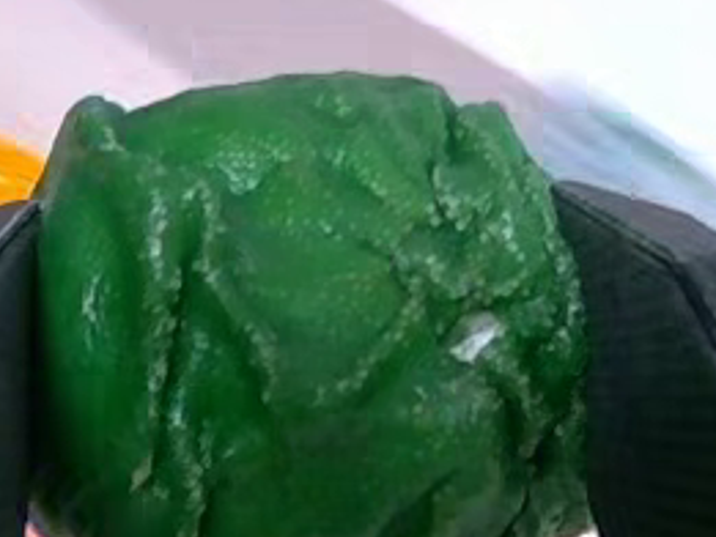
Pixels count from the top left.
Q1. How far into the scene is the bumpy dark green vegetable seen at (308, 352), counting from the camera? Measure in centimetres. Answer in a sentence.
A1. From where the picture was taken, the bumpy dark green vegetable seen at (308, 352) is about 8.1 cm away.

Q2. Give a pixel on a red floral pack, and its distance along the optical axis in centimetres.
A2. I don't see a red floral pack.

